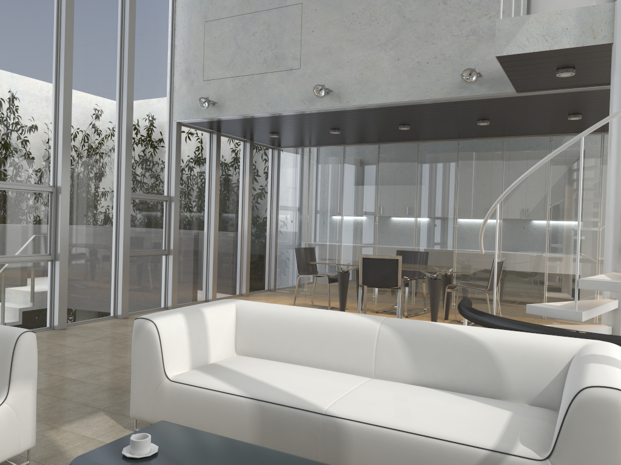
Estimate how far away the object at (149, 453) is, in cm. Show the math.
Edge pixels: (121, 453), (157, 449)
Real size ≈ 13.8 cm
Apparent size = sqrt((157 - 121)^2 + (453 - 449)^2) = 36 px
Focal length ≈ 540 px
Depth = focal length * real size / apparent size = 540 * 13.8 / 36 = 207.0 cm
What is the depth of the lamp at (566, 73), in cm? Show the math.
Edge pixels: (556, 72), (575, 72)
Real size ≈ 17.0 cm
Apparent size = 575 - 556 = 19 px
Depth = focal length * real size / apparent size = 540 * 17.0 / 19 = 483.2 cm
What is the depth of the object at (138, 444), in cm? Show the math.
Edge pixels: (140, 433), (140, 455)
Real size ≈ 8.5 cm
Apparent size = 455 - 433 = 22 px
Depth = focal length * real size / apparent size = 540 * 8.5 / 22 = 208.6 cm
